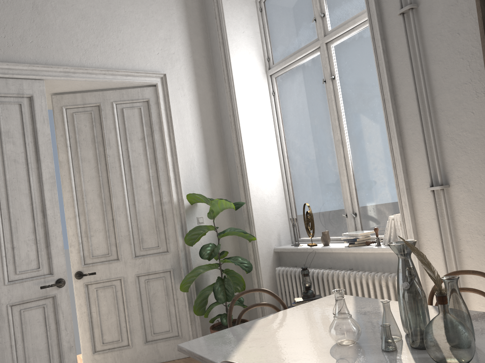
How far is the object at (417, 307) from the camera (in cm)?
161.1
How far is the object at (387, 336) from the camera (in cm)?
161.7
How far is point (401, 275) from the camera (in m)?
1.699
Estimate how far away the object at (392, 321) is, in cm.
172.2
